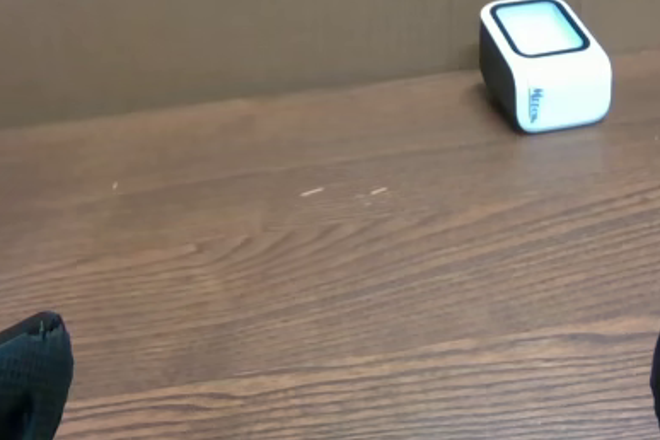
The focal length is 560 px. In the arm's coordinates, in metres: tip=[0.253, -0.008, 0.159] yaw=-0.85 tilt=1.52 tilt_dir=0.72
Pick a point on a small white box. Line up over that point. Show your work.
Small white box: at (544, 62)
Where the gripper would land: below the image
Offset right in the image ≈ 0.161 m
Offset up in the image ≈ 0.387 m
Image right, in the arm's axes = (cos(yaw), sin(yaw)) = (cos(-0.85), sin(-0.85)) = (0.660, -0.751)
Image up, in the arm's axes = (-sin(yaw), cos(yaw)) = (0.751, 0.660)
Move = offset right × image right + offset up × image up = 0.161 × (0.660, -0.751) + 0.387 × (0.751, 0.660) = (0.397, 0.135) m
Target = tip + move = (0.253, -0.008) + (0.397, 0.135) = (0.650, 0.127) m
Length of the move = √(0.397² + 0.135²) = 0.419 m
Lined up to begin with (within 0.02 m)? 0.419 ≥ 0.02, so no
